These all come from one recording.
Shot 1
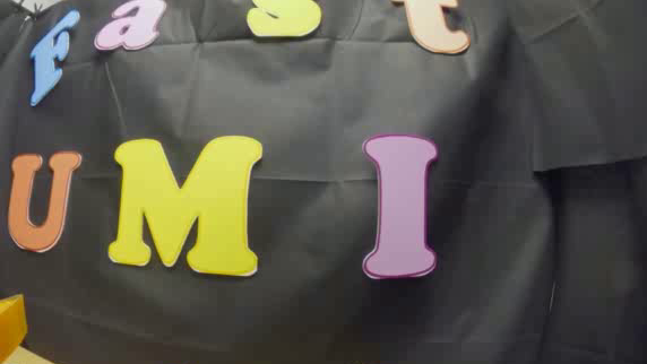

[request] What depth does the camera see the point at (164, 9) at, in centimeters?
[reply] 95.0
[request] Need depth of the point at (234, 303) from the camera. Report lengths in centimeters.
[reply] 78.4
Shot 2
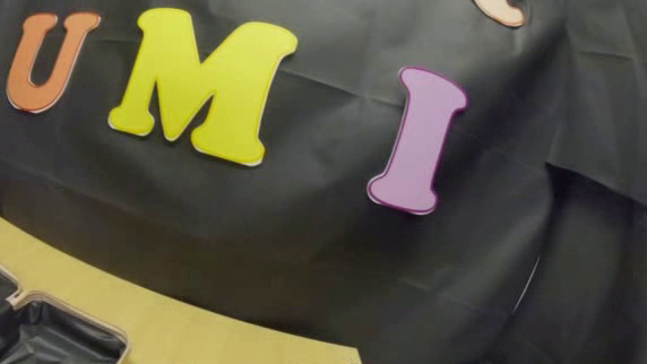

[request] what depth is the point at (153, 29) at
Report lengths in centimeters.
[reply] 68.0
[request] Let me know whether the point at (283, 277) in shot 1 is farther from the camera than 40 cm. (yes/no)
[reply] yes
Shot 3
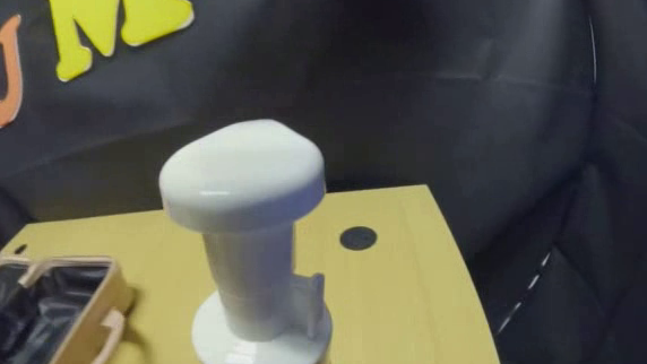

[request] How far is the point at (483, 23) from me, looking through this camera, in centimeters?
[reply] 57.5
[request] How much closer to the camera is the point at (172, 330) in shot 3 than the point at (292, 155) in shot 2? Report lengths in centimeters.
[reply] 32.4
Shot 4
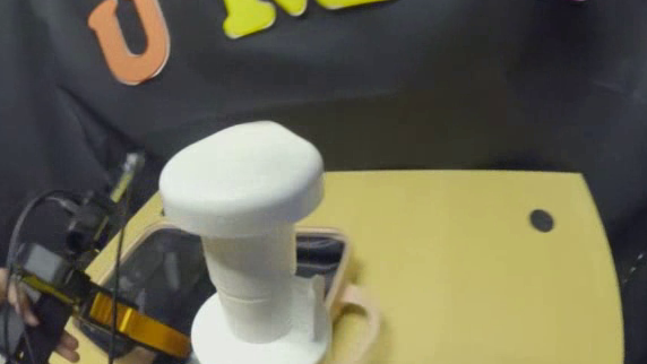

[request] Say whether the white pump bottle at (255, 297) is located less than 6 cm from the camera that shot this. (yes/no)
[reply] no
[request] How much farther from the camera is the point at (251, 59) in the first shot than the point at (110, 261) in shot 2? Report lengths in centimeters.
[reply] 13.0
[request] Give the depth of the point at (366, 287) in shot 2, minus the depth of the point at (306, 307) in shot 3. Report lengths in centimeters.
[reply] 69.7
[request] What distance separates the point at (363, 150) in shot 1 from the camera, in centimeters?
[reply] 82.9
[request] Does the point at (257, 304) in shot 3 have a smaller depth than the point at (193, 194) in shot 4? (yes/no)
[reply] no
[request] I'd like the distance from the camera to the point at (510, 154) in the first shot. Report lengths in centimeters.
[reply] 83.9
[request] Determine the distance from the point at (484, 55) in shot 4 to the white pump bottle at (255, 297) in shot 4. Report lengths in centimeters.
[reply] 68.1
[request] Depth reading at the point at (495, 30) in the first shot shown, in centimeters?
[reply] 89.0
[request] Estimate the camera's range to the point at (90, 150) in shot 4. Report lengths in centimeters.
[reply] 73.4
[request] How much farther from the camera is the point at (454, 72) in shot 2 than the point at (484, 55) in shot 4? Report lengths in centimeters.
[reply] 14.9
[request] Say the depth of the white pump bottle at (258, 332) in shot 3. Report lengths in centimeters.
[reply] 9.0
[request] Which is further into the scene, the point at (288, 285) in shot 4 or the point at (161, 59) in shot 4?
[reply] point at (161, 59) in shot 4
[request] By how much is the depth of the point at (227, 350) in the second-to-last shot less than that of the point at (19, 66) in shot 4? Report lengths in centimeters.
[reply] 49.6
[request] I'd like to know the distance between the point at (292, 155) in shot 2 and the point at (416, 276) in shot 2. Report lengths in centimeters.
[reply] 40.7
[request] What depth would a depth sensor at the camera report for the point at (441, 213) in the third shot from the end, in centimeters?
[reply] 78.5
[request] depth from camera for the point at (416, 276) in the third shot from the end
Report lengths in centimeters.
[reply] 80.2
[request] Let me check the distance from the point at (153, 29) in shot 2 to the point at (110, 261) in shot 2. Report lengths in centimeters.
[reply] 62.1
